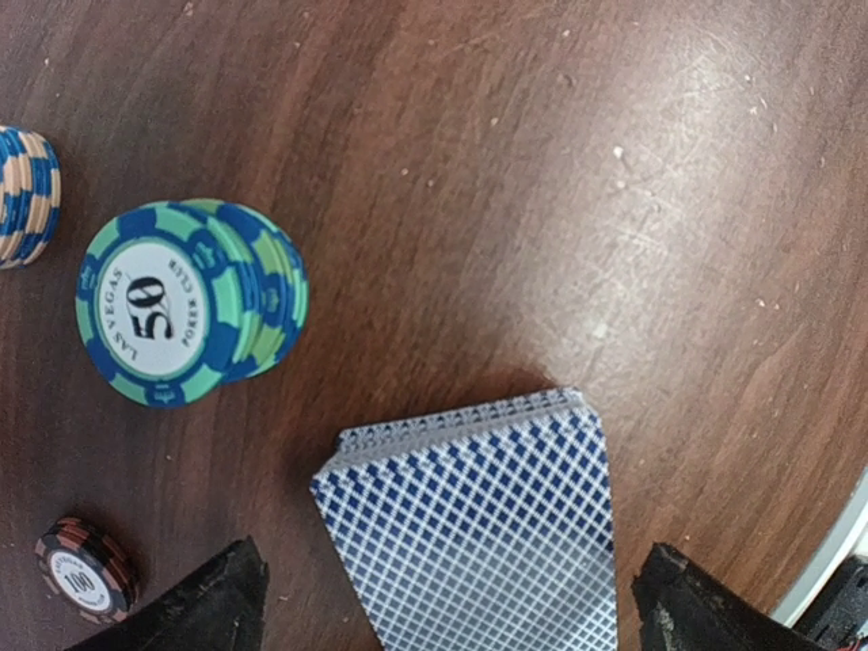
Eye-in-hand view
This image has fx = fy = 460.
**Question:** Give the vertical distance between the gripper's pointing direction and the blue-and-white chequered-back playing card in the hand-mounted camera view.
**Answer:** 15 millimeters up

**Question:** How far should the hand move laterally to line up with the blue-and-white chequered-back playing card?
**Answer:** 4 millimeters to the right

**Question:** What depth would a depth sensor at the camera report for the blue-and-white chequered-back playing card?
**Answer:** 92 millimeters

